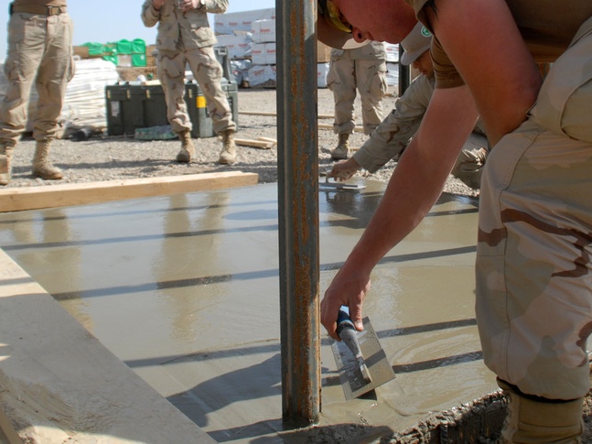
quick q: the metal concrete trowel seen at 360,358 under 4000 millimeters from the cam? Yes.
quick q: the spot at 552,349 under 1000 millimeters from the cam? No.
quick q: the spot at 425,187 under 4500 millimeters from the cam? Yes.
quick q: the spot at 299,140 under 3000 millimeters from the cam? Yes.
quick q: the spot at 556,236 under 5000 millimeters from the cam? Yes.
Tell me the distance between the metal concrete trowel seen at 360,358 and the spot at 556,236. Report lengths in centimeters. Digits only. 61.9
